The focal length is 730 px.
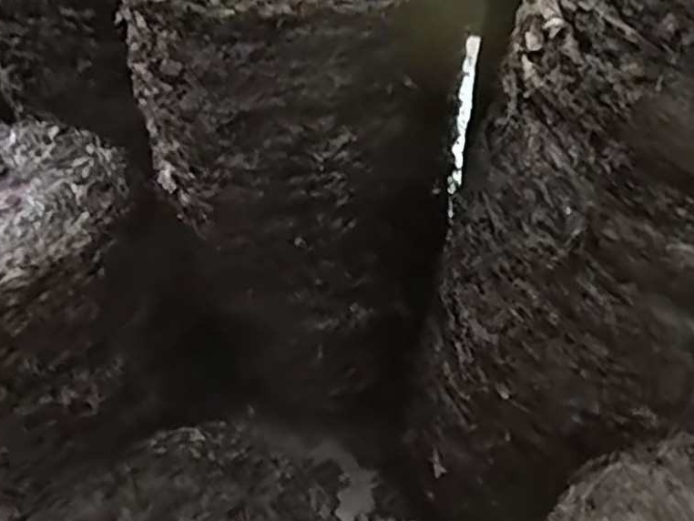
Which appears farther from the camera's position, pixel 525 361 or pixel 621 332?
pixel 525 361

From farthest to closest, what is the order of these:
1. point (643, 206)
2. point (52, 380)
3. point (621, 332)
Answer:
point (52, 380)
point (621, 332)
point (643, 206)

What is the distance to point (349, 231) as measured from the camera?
0.454 meters

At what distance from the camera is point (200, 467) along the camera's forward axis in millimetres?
465

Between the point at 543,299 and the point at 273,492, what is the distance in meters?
0.216

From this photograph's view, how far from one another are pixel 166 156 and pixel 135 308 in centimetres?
10.7

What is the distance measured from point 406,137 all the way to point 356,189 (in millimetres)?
43

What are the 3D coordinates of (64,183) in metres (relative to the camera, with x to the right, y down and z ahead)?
(-0.187, -0.052, 0.486)

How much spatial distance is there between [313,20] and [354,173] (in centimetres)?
9.7

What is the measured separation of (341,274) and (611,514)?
0.708ft

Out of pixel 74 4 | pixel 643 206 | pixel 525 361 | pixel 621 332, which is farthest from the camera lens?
pixel 74 4

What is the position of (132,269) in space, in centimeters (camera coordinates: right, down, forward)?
(-13.4, 0.5, 46.3)

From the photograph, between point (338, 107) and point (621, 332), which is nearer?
point (621, 332)

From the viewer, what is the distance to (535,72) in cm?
31.3

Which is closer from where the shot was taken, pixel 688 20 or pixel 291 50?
pixel 688 20

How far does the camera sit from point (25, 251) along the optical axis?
0.433 m

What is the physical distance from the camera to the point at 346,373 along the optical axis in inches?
21.96

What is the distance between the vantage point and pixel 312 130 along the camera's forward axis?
396mm

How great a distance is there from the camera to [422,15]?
1.252 feet

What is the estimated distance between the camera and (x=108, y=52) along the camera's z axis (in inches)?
23.45

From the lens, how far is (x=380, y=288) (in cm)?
50.2

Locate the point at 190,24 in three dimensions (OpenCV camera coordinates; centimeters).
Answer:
(-7.9, -11.9, 36.3)

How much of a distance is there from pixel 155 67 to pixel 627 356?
0.948ft
